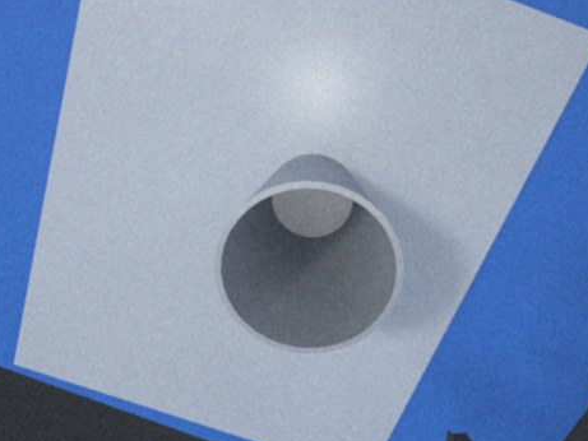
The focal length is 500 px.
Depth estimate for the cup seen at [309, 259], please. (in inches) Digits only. 11.9
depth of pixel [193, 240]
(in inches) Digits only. 13.3
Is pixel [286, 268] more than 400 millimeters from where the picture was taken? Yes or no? No
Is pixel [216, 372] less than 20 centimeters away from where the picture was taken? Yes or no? No
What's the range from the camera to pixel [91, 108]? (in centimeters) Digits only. 31.2
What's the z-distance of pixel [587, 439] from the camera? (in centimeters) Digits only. 122.4
